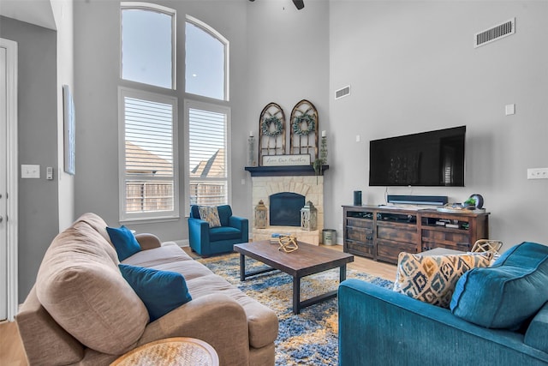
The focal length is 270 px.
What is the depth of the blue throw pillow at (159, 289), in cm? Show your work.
Opposite edges: (120, 263), (152, 321)
Physical span ≈ 30.4 cm
Apparent span = √((152 − 120)² + (321 − 263)²) = 66 px
Depth = focal length × physical span ÷ apparent span = 270 × 30.4 ÷ 66 = 124.4 cm
